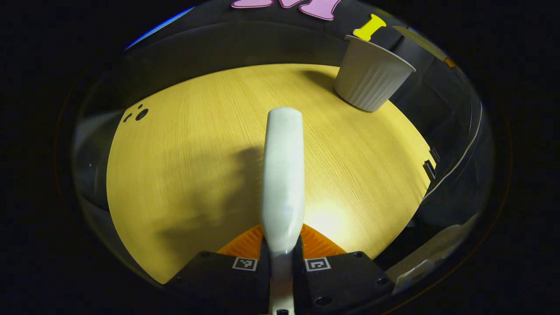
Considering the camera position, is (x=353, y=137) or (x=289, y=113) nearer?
(x=289, y=113)

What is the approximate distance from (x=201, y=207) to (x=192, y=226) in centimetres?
4.0

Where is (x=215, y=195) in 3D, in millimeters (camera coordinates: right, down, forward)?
(-92, 58, 180)

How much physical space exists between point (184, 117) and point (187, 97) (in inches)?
3.39

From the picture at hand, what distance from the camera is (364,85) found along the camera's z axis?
237 millimetres

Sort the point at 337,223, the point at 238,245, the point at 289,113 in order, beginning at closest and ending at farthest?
the point at 238,245
the point at 289,113
the point at 337,223

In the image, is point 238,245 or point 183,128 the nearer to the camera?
point 238,245

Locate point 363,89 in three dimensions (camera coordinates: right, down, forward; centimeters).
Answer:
(20.1, -19.0, 24.8)

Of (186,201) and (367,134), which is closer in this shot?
(186,201)

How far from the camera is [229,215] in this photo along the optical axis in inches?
6.78

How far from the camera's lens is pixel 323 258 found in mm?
62

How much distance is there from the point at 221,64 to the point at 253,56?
10.4 cm

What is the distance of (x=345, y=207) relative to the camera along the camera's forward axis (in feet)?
0.641

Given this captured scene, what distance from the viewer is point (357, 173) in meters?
0.224

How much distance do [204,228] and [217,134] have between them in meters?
0.174

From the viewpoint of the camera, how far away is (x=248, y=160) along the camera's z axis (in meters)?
0.209

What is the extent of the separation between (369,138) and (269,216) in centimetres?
29.5

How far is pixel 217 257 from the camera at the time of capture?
0.060 meters

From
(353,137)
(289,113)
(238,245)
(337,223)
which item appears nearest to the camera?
(238,245)

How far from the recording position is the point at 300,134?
0.121m

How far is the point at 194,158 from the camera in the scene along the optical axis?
19.9cm

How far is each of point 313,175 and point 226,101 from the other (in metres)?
0.242

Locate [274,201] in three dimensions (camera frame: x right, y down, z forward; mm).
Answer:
(-3, 34, 96)
